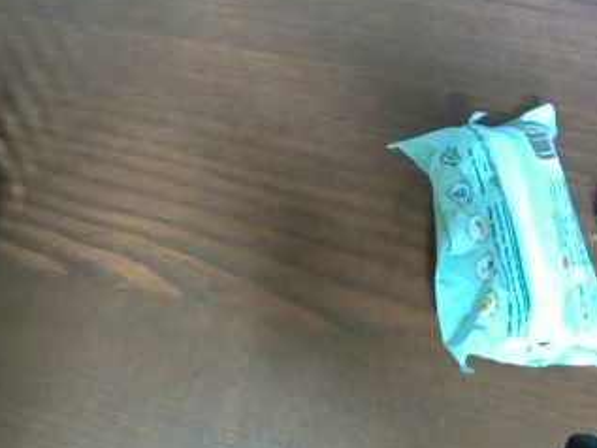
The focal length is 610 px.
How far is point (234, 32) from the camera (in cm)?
34.0
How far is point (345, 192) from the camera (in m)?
0.307
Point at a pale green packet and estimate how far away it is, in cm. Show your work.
Location: (522, 313)
Edge pixels: (470, 121), (535, 366)
Size in pixels = √((535 − 470)² + (366 − 121)²) = 253 px
True size ≈ 11.0 cm
Depth = focal length × true size / size in pixels = 610 × 11.0 / 253 = 26.5 cm
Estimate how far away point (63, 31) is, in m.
0.351
